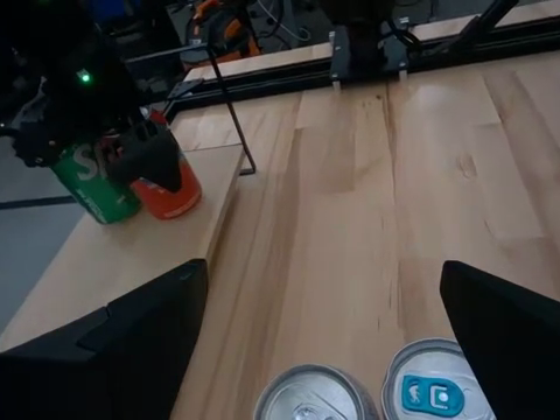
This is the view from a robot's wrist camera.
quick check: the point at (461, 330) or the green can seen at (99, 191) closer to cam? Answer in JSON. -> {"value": "point at (461, 330)"}
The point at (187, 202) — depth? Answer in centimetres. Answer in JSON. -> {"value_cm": 40.8}
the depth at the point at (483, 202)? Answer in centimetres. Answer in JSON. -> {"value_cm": 39.0}
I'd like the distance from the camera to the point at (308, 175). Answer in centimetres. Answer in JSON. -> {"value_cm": 49.8}
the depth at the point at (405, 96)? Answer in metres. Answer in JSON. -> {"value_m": 0.568}
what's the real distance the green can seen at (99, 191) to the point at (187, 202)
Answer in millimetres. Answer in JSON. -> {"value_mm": 96}
